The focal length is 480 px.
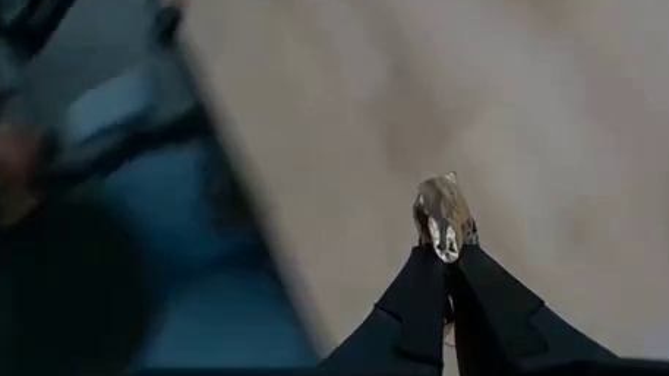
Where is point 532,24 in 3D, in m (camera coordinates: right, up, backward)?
(0.151, 0.125, -0.344)

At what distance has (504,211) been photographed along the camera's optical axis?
355 millimetres

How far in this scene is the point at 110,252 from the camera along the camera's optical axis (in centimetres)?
83.5

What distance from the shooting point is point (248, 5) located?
0.513m

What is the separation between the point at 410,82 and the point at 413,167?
7.3 centimetres

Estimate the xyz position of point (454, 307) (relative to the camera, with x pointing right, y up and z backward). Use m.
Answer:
(0.022, -0.022, -0.086)

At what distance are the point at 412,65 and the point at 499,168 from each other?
118 millimetres

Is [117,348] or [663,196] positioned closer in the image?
[663,196]

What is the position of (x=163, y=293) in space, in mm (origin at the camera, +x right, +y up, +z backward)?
(-296, -185, -877)

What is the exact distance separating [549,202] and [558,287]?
0.062 m

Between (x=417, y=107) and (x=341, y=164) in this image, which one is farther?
(x=341, y=164)

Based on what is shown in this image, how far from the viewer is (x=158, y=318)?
2.799ft

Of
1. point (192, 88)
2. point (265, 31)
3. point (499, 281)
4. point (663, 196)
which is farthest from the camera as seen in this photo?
point (192, 88)

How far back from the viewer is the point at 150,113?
94.7cm

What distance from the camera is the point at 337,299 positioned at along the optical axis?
1.455 feet

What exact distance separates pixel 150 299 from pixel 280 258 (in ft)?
1.545

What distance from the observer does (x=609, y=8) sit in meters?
0.312

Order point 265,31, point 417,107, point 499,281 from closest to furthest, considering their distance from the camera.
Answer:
point 499,281
point 417,107
point 265,31

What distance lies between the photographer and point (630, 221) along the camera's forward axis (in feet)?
0.998

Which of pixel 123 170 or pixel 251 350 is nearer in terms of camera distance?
pixel 251 350

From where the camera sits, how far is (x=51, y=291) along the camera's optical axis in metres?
0.739

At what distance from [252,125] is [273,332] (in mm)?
433

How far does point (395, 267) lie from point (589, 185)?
0.171m
